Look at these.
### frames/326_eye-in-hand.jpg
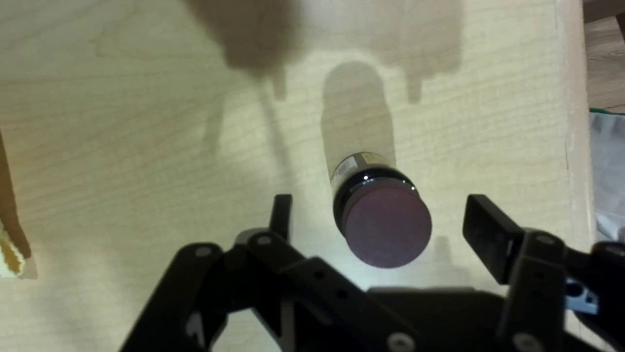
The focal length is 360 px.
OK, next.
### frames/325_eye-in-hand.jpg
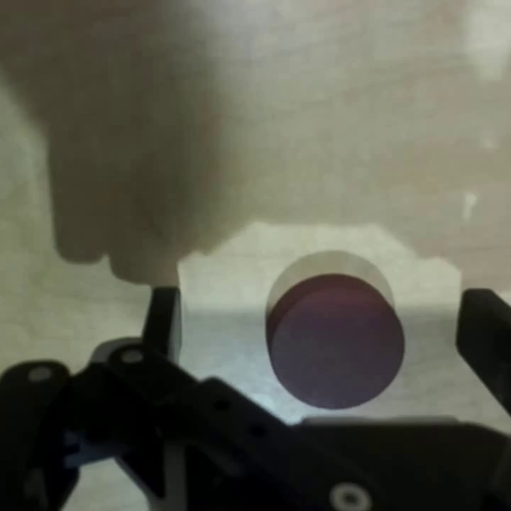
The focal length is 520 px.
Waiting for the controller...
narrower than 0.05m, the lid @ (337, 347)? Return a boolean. True
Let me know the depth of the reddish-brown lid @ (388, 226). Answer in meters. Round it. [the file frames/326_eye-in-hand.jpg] 0.16m.
